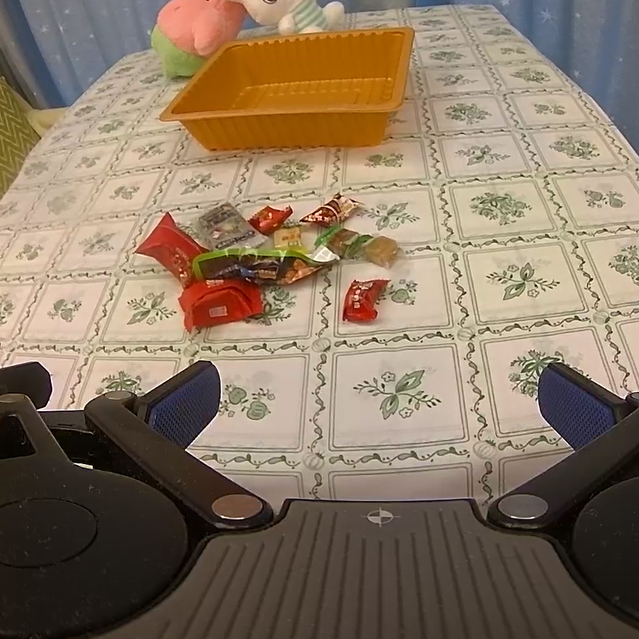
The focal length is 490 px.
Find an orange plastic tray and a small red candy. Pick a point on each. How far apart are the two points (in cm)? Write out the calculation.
Orange plastic tray: at (302, 91), depth: about 62.4 cm
Small red candy: at (360, 299), depth: about 34.3 cm
Gap across the image: about 26.2 cm
Depth gap = 62.4 - 34.3 = 28.1 cm
Total distance = sqrt(gap across the image^2 + depth gap^2) = sqrt(26.2^2 + 28.1^2) = 38.4 cm
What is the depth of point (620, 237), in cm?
38.0
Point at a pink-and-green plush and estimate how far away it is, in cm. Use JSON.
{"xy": [197, 23], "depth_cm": 65.1}
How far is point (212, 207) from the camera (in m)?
0.468
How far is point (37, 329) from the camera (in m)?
0.367
